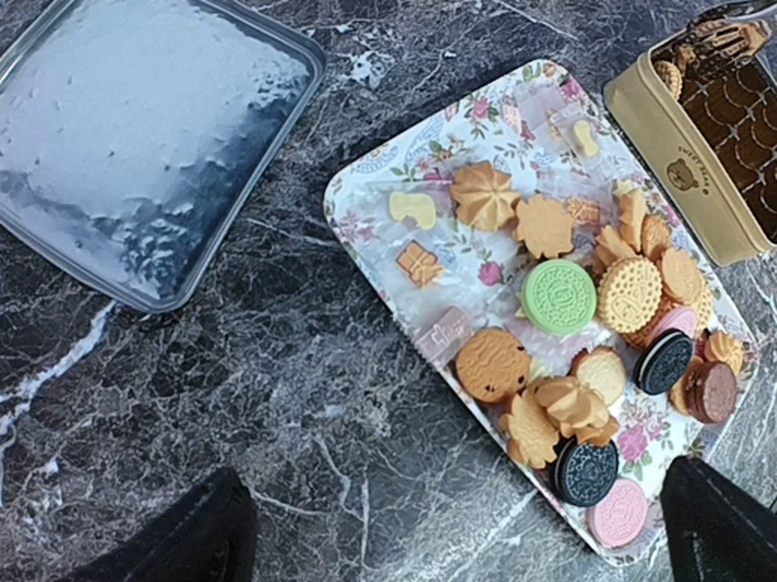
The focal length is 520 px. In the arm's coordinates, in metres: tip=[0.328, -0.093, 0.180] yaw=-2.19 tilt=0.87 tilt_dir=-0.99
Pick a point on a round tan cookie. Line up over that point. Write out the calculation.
Round tan cookie: at (630, 290)
Spot straight below the gripper: (329, 448)
Error right in the picture ≈ 0.164 m
Error up in the picture ≈ 0.086 m
Picture right, in the arm's axes = (cos(yaw), sin(yaw)) = (cos(-2.19), sin(-2.19)) = (-0.580, -0.814)
Picture up, in the arm's axes = (-sin(yaw), cos(yaw)) = (0.814, -0.580)
Move = error right · picture right + error up · picture up = 0.164 · (-0.580, -0.814) + 0.086 · (0.814, -0.580) = (-0.025, -0.183) m
New position = tip + move = (0.328, -0.093) + (-0.025, -0.183) = (0.303, -0.276) m
Distance to move = √((-0.025)² + (-0.183)²) = 0.185 m
Lined up before the move (within 0.02 m)? 0.185 ≥ 0.02, so no
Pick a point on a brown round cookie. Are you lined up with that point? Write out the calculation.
Brown round cookie: at (494, 362)
Spot straight below the gripper: (329, 448)
Error right in the picture ≈ 0.084 m
Error up in the picture ≈ 0.046 m
Picture right, in the arm's axes = (cos(yaw), sin(yaw)) = (cos(-2.19), sin(-2.19)) = (-0.580, -0.814)
Picture up, in the arm's axes = (-sin(yaw), cos(yaw)) = (0.814, -0.580)
Move = error right · picture right + error up · picture up = 0.084 · (-0.580, -0.814) + 0.046 · (0.814, -0.580) = (-0.011, -0.095) m
New position = tip + move = (0.328, -0.093) + (-0.011, -0.095) = (0.317, -0.188) m
Distance to move = √((-0.011)² + (-0.095)²) = 0.096 m
Lined up (within 0.02 m)? 0.096 ≥ 0.02, so no
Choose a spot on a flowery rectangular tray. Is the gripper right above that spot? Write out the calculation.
Flowery rectangular tray: at (513, 125)
Spot straight below the gripper: (329, 448)
Error right in the picture ≈ 0.108 m
Error up in the picture ≈ 0.202 m
Picture right, in the arm's axes = (cos(yaw), sin(yaw)) = (cos(-2.19), sin(-2.19)) = (-0.580, -0.814)
Picture up, in the arm's axes = (-sin(yaw), cos(yaw)) = (0.814, -0.580)
Move = error right · picture right + error up · picture up = 0.108 · (-0.580, -0.814) + 0.202 · (0.814, -0.580) = (0.102, -0.205) m
New position = tip + move = (0.328, -0.093) + (0.102, -0.205) = (0.430, -0.298) m
Distance to move = √(0.102² + (-0.205)²) = 0.229 m
Lined up (within 0.02 m)? 0.229 ≥ 0.02, so no
